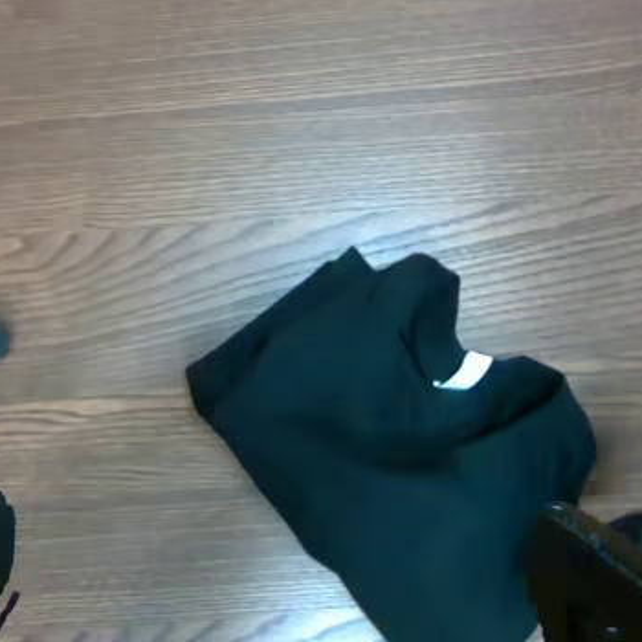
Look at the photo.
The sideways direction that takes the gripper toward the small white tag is right.
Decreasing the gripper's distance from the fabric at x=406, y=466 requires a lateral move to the right.
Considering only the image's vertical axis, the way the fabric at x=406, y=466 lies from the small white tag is down.
